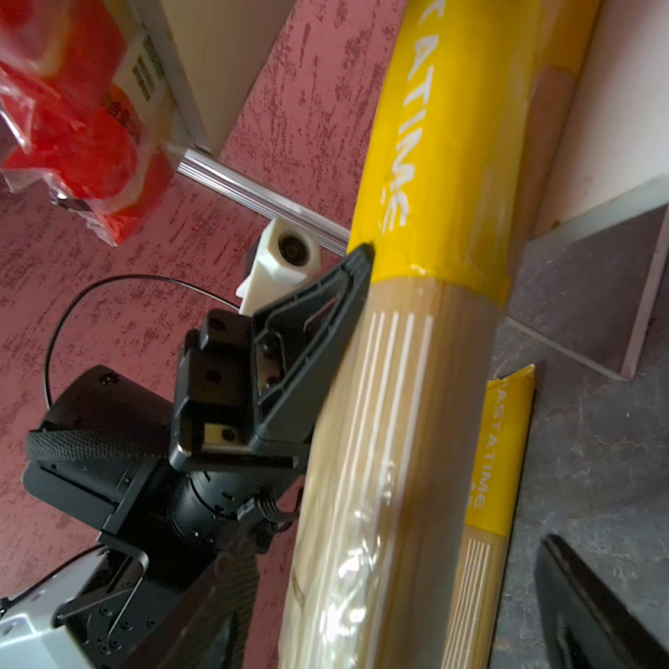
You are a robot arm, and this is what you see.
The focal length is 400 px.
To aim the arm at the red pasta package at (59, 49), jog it 9 centimeters left and 10 centimeters up.
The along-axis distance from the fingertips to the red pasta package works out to 7 centimeters.
